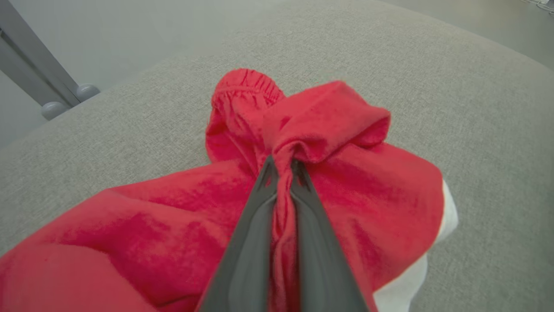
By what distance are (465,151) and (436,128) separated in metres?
0.031

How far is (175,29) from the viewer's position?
507 mm

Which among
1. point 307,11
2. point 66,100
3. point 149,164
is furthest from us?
point 66,100

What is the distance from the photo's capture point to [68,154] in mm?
166

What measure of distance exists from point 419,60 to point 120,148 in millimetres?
343

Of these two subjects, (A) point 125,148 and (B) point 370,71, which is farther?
(B) point 370,71

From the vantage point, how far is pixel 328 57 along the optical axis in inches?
10.11

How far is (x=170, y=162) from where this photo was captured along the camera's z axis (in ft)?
0.522

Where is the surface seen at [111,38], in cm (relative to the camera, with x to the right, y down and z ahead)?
(-34.1, -22.9, 41.8)

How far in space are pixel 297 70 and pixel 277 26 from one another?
0.125 meters

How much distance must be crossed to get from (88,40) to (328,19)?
0.452m

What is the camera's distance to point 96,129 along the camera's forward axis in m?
0.183

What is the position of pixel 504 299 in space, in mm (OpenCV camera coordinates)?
(141, 92, 120)

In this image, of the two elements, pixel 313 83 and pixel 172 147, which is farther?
pixel 313 83

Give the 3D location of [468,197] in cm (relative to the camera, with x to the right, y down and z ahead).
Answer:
(14.5, 3.6, 15.6)

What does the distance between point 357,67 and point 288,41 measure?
0.321 feet

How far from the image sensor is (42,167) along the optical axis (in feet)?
0.521

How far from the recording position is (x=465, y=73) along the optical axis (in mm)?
258

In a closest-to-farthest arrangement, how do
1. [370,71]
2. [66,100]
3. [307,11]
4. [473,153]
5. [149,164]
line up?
[149,164] < [473,153] < [370,71] < [307,11] < [66,100]

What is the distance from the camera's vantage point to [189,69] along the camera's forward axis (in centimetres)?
24.0

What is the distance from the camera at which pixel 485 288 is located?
122mm

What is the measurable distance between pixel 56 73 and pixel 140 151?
1.332 ft

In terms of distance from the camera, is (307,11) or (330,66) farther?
(307,11)
